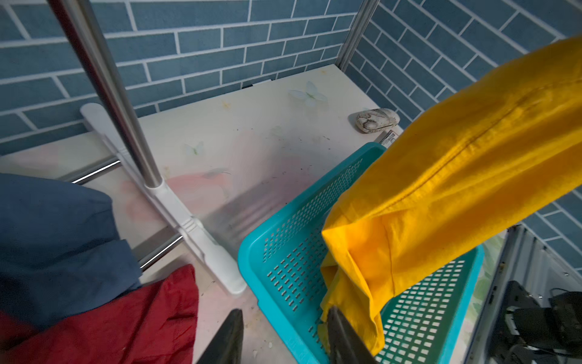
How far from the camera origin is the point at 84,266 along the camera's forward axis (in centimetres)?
24.3

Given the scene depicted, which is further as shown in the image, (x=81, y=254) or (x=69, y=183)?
(x=69, y=183)

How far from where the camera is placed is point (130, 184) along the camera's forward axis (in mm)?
328

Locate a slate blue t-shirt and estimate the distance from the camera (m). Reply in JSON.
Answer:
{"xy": [57, 227], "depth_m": 0.258}

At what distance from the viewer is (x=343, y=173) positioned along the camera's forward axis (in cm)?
35.0

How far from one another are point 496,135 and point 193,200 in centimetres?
36.7

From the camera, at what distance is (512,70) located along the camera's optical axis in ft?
0.503

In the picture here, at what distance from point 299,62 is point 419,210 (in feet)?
1.890

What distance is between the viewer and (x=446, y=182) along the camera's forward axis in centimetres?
16.2

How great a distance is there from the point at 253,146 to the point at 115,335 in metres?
0.340

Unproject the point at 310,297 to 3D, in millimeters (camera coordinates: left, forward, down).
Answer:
(-41, 325, 152)

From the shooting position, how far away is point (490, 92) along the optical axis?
156mm

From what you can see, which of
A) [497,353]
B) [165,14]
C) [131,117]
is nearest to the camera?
[131,117]

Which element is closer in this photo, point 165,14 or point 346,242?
point 346,242

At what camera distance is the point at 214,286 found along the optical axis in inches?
11.69

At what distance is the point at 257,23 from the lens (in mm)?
434

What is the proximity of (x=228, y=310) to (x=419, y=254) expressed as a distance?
9.90 inches

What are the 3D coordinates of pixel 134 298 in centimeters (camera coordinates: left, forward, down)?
(18.9, 25.6, 12.2)
